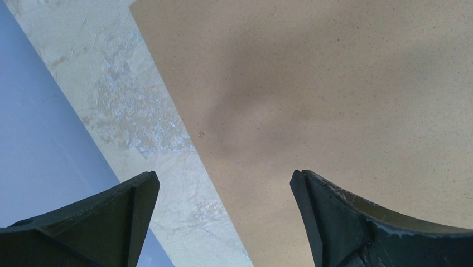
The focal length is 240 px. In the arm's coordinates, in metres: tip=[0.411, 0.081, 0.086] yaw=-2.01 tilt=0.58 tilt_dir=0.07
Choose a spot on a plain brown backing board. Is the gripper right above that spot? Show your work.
Plain brown backing board: at (319, 85)
Going straight down, the gripper lands at: (253, 141)
Offset right in the picture ≈ 0.049 m
Offset up in the picture ≈ 0.049 m
Picture right, in the arm's axes = (cos(yaw), sin(yaw)) = (cos(-2.01), sin(-2.01)) = (-0.425, -0.905)
Picture up, in the arm's axes = (-sin(yaw), cos(yaw)) = (0.905, -0.425)
Move = offset right × picture right + offset up × picture up = 0.049 × (-0.425, -0.905) + 0.049 × (0.905, -0.425) = (0.024, -0.065) m
New position = tip + move = (0.411, 0.081) + (0.024, -0.065) = (0.435, 0.016) m
Distance to move = √(0.024² + (-0.065)²) = 0.069 m
Lined up (within 0.02 m)? 0.069 ≥ 0.02, so no
